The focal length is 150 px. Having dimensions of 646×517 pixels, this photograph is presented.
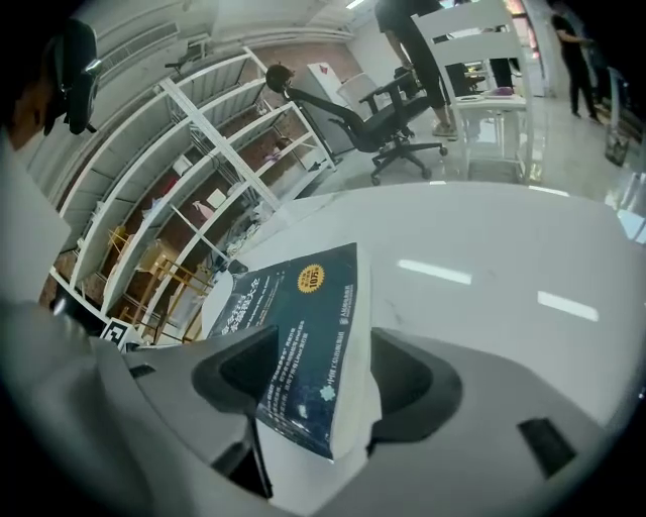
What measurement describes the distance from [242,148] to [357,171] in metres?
1.49

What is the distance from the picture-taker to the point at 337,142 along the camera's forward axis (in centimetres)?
225.6

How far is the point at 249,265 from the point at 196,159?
6.304ft

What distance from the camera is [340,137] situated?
215.9cm

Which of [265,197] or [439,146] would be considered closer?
[439,146]

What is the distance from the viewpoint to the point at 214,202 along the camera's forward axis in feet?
3.72

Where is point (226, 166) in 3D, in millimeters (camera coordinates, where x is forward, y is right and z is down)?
(1486, -1184, -1069)

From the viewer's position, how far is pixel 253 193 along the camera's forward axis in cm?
177.2

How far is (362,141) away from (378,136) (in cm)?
11.0

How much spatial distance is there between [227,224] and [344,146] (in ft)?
7.27

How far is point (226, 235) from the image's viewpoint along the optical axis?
170.4 centimetres

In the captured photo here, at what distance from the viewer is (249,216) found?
1.76 meters

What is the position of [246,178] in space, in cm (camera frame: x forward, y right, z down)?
(123.1, -72.6, -71.2)

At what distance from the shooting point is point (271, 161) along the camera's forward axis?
1.33 metres

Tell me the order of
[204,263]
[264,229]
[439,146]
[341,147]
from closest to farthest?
[264,229]
[439,146]
[204,263]
[341,147]

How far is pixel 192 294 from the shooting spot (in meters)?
1.30

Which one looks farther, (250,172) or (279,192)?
(279,192)

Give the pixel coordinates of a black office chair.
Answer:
(390,111)
